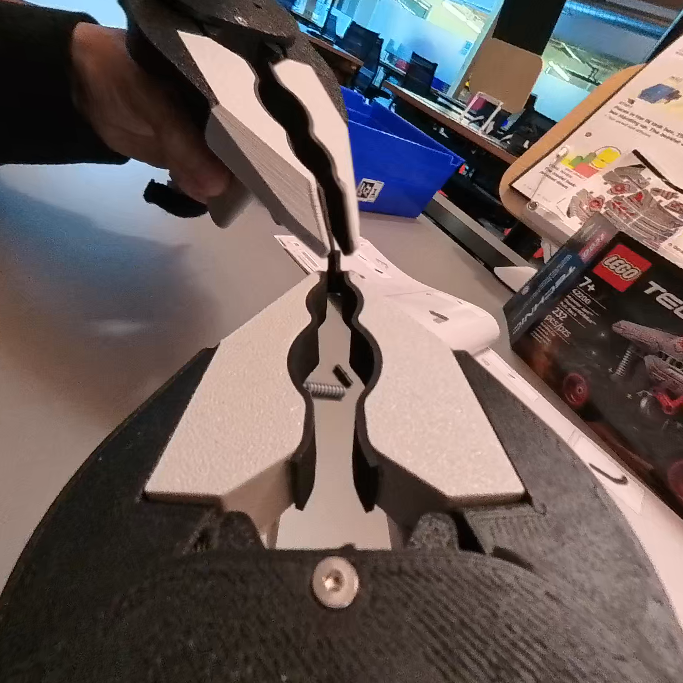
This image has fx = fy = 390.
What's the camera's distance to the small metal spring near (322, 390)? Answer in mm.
234
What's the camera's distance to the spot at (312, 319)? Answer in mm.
105
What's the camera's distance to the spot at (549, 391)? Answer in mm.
368
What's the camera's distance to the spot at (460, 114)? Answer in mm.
1988
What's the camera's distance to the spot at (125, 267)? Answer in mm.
241
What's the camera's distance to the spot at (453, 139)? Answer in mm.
2074
